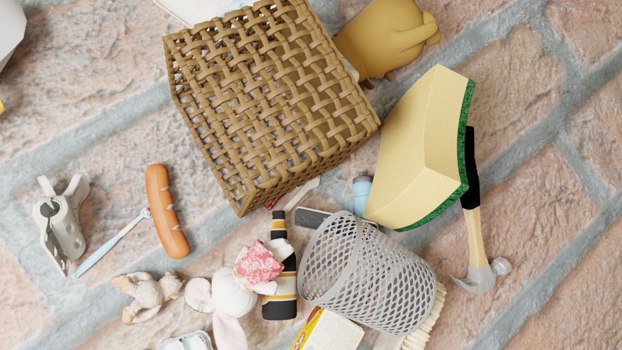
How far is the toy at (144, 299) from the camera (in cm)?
70.9
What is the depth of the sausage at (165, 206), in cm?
74.1
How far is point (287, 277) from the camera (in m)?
0.737
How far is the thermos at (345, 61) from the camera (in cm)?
80.1
